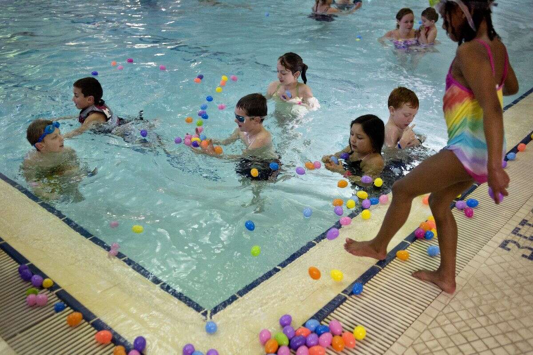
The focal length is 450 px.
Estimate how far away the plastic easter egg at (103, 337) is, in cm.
224.8
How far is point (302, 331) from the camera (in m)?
2.295
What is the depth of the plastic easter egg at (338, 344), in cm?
225.4
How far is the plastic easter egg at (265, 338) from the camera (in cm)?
227.0
